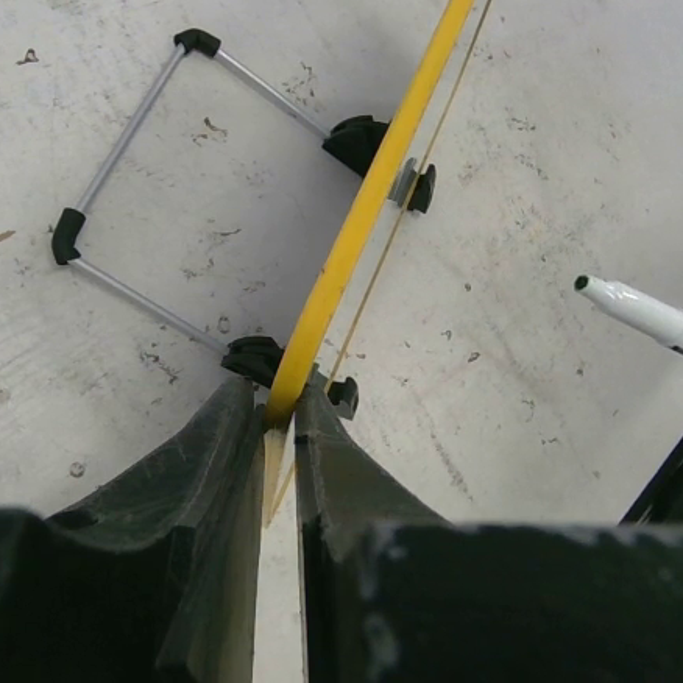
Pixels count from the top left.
Input: Horizontal alignment with the white marker requires moving which way, left or right?
Output: right
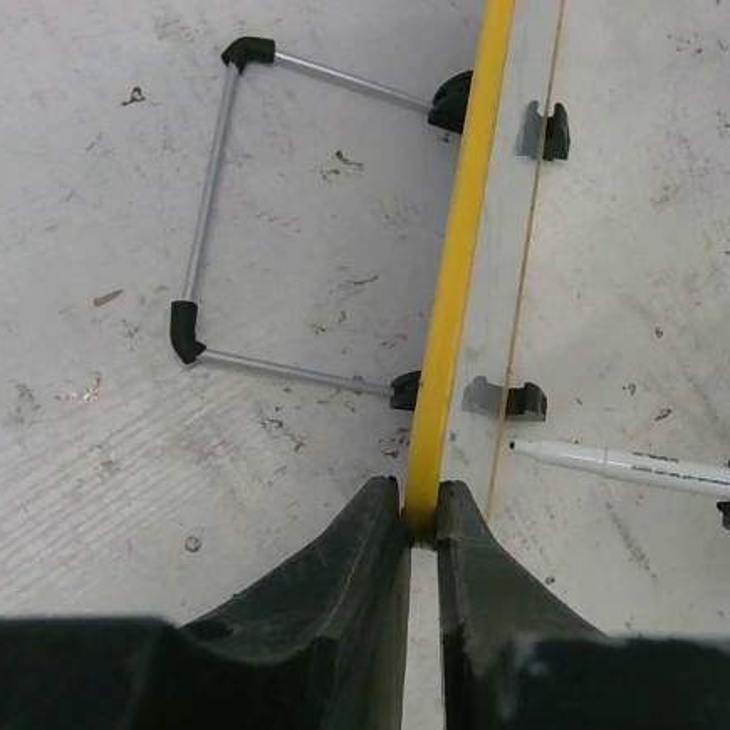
Input: Horizontal alignment with the white marker requires moving which way, left or right?
Output: right
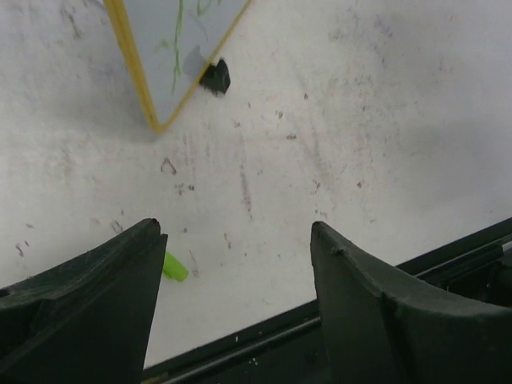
Input: Horizontal alignment with the whiteboard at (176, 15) requires moving which way, left or right?
Output: left
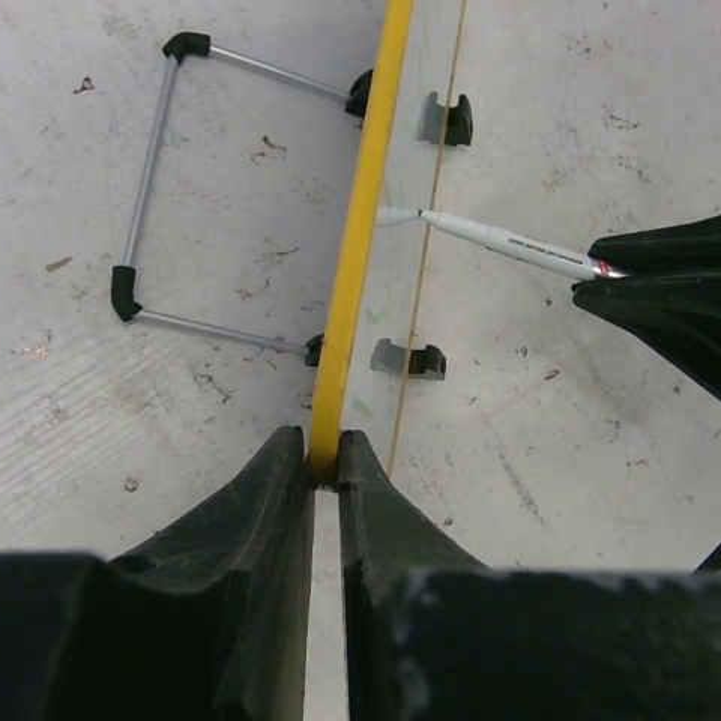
Input: Horizontal alignment with the white marker at (546, 256) requires moving which way, left or right?
Output: right
